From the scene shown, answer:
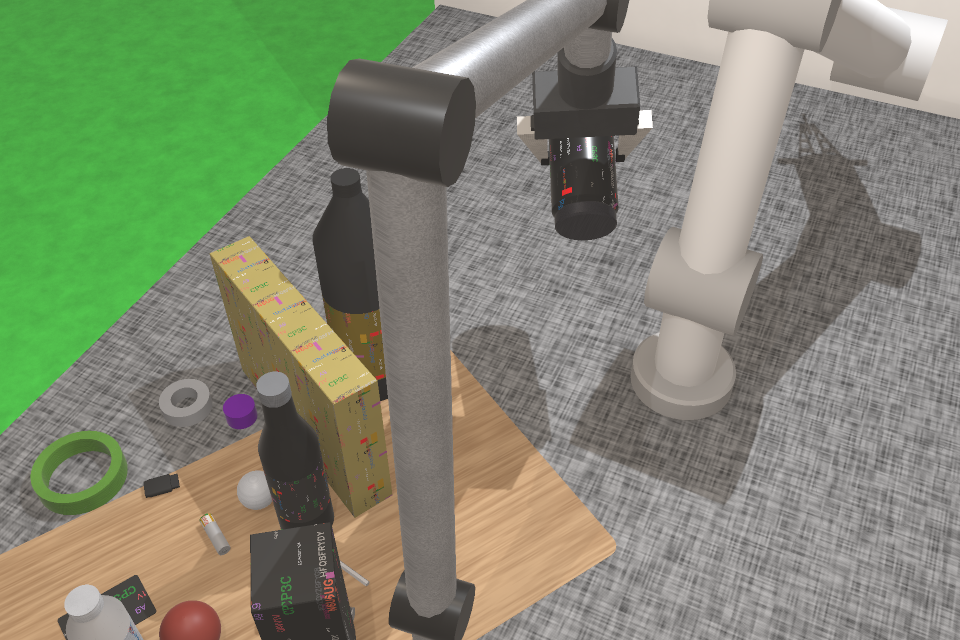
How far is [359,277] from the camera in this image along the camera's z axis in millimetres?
1007

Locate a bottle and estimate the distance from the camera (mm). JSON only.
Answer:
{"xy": [291, 458], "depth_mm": 918}

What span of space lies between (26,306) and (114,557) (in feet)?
5.28

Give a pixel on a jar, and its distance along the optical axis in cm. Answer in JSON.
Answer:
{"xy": [583, 186], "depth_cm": 94.3}

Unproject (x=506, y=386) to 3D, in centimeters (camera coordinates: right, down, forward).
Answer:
(3.3, 8.3, 117.4)

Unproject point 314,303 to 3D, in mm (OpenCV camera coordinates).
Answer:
(-225, -22, 1279)

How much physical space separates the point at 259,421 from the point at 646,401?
18.48 inches

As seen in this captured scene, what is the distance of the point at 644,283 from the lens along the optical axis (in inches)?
51.26

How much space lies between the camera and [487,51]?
1.703ft

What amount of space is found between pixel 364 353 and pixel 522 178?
500 millimetres

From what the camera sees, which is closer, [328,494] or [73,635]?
[73,635]

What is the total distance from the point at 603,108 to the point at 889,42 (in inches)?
14.76

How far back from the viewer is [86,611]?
821mm

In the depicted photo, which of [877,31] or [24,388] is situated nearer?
[877,31]

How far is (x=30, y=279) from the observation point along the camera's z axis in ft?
8.10

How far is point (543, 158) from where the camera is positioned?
976mm

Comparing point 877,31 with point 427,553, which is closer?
point 427,553

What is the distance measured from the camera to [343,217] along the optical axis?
97.6cm

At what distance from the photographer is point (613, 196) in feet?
3.13
